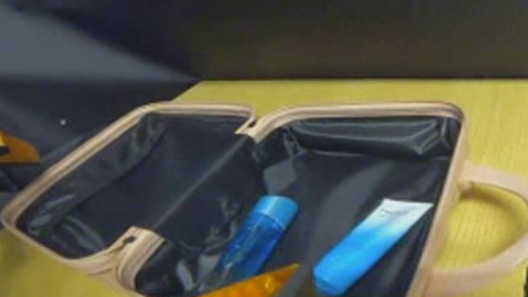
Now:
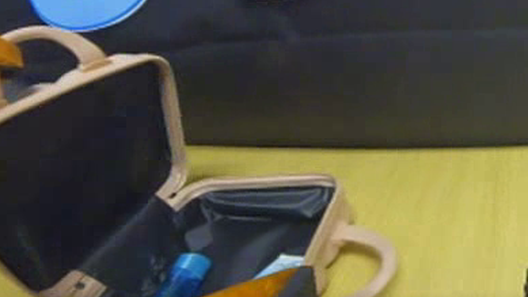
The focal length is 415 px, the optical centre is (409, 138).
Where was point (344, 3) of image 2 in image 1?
out of view
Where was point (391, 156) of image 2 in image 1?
[502, 84]
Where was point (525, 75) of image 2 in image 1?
out of view
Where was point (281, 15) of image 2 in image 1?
out of view
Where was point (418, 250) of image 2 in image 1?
out of view
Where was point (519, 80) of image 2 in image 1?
out of view
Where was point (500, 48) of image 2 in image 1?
out of view
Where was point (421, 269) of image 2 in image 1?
out of view
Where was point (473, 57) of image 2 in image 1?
out of view
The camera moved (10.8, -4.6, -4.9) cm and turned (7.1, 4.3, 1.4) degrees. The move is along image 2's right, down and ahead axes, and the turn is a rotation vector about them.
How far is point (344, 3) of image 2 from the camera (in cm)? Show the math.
In image 1: out of view, so can't triangulate
Depth by eye ≈ 44.1 cm
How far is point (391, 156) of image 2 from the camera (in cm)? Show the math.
In image 1: (502, 84)
Lens distortion: too large to triangulate
Depth by eye ≈ 59.8 cm
